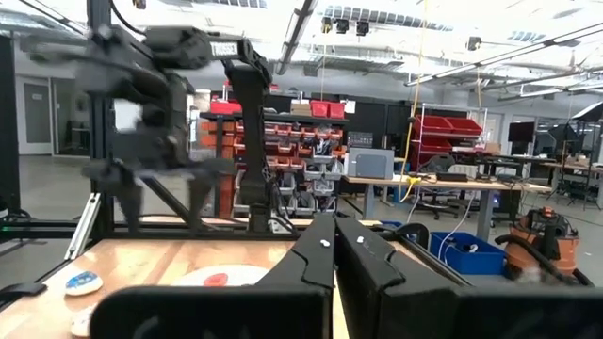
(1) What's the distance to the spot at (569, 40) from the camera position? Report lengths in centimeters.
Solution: 401.2
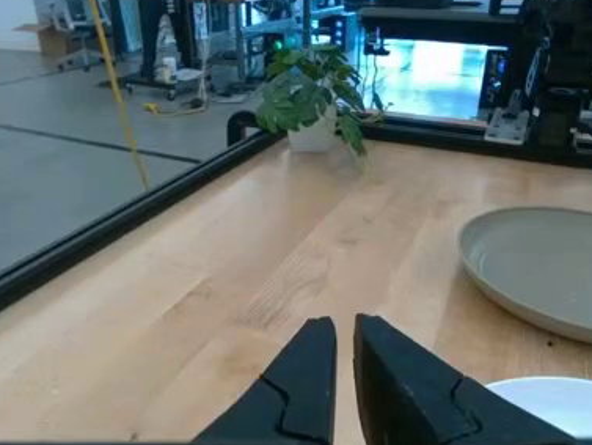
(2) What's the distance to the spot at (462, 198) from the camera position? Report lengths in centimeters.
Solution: 55.9
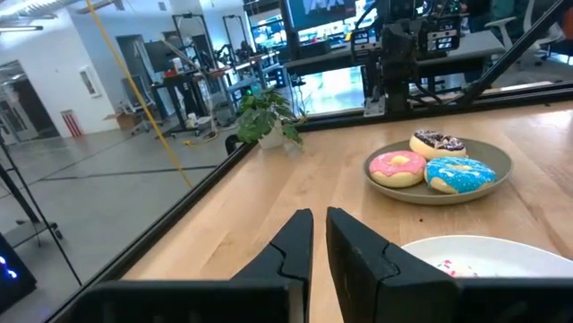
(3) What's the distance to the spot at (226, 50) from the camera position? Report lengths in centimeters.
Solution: 412.0
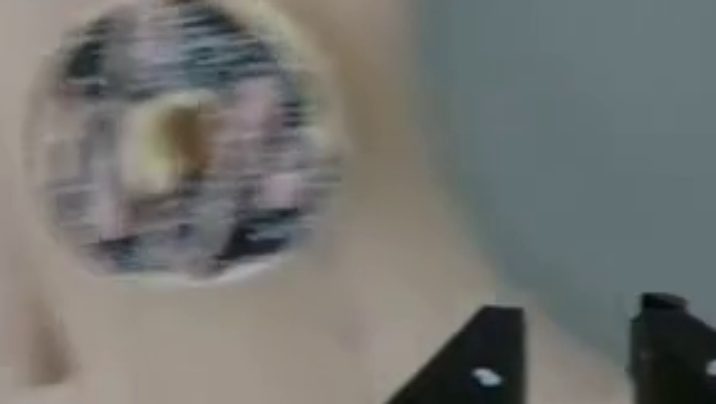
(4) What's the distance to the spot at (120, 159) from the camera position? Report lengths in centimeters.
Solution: 22.5
